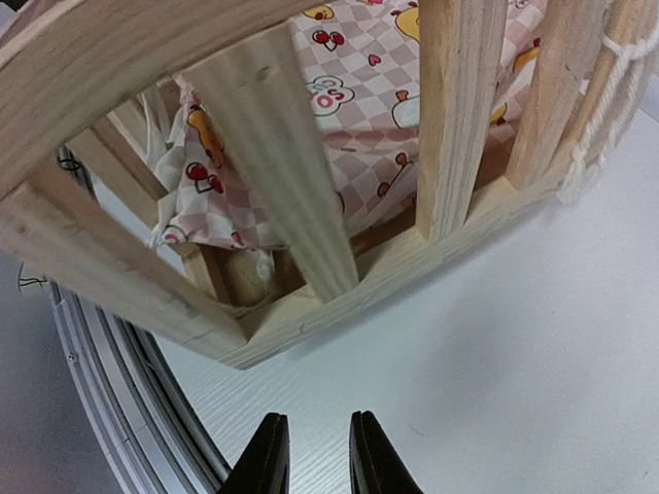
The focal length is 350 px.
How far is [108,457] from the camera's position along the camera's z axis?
27.3 cm

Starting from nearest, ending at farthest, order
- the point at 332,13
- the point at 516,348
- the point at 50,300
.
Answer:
the point at 332,13 < the point at 516,348 < the point at 50,300

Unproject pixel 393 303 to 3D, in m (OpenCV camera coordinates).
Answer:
(0.064, 0.049, 0.310)

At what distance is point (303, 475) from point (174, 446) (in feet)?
0.403

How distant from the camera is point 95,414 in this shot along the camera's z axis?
0.973 feet

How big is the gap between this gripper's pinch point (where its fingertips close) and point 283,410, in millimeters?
213

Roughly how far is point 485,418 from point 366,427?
0.752 ft

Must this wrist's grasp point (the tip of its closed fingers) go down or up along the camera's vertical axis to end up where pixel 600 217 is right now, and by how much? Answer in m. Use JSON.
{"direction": "up", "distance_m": 0.085}

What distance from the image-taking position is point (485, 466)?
9.04 inches

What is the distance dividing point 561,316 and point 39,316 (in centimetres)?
61.4

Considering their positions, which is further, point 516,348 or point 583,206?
point 583,206

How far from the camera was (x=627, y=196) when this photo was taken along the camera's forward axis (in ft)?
1.002

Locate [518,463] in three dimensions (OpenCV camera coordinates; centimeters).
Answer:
(16.2, 17.8, 22.3)

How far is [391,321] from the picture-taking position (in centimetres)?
30.3

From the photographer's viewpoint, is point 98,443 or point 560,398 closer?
point 560,398

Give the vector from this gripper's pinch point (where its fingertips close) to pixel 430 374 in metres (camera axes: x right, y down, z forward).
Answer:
(0.092, 0.054, 0.182)

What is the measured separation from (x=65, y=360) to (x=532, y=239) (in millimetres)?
537

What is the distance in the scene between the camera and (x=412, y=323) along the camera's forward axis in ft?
0.979

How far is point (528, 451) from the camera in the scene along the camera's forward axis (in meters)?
0.226

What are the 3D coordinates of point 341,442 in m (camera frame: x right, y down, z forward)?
(0.016, 0.161, 0.264)

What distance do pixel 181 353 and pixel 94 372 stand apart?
0.381 ft

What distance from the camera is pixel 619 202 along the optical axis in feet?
1.001

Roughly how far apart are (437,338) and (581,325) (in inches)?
5.64

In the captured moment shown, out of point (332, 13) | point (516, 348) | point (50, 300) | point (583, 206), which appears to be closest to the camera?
point (332, 13)

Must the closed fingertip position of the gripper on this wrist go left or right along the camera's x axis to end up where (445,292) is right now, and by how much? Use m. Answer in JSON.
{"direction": "right", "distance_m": 0.112}

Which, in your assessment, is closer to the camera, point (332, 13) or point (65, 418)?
point (332, 13)

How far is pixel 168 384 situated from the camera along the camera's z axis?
31.4cm
